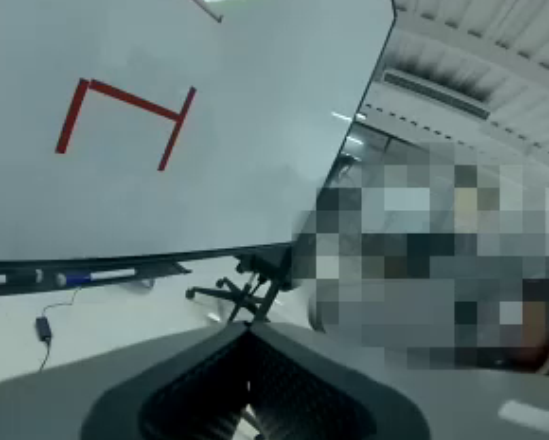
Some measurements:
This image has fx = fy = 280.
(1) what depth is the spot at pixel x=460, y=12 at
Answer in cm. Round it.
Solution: I'd estimate 186 cm.
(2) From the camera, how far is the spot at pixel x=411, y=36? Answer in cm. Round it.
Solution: About 250 cm.
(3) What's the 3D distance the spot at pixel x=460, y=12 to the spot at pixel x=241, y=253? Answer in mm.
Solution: Roughly 2766 mm.
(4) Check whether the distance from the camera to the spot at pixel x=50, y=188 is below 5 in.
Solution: Nope.
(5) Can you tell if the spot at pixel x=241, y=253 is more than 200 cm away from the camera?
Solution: Nope.
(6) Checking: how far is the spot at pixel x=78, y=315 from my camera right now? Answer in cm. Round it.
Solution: Depth: 131 cm.
